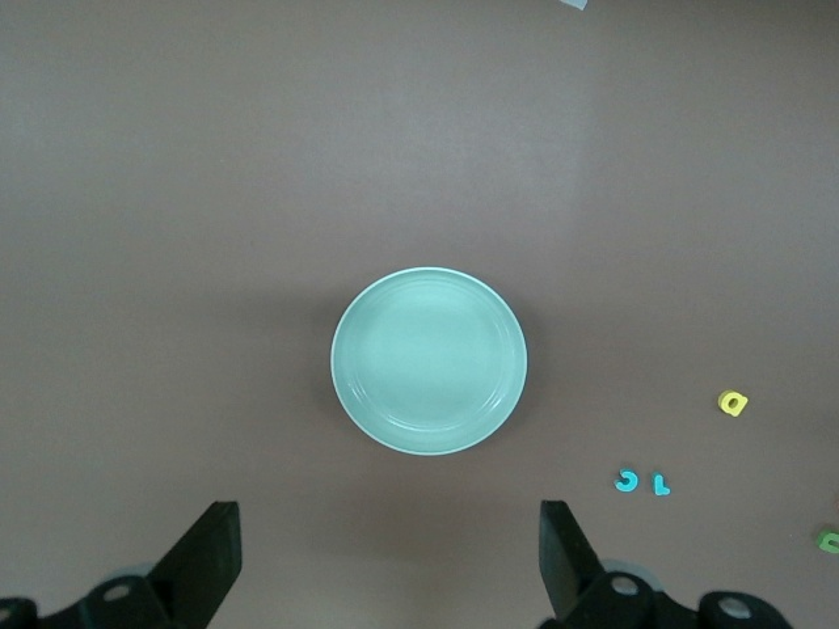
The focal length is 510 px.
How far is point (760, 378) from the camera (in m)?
0.539
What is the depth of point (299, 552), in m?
0.585
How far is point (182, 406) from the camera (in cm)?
55.0
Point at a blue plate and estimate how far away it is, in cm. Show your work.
Pixel: (429, 353)
Endpoints: (332, 361), (526, 361)
Span in the image = 526 - 332 = 194 px
Physical span ≈ 19.6 cm
Depth = focal length * physical span / span in the image = 510 * 19.6 / 194 = 51.5 cm
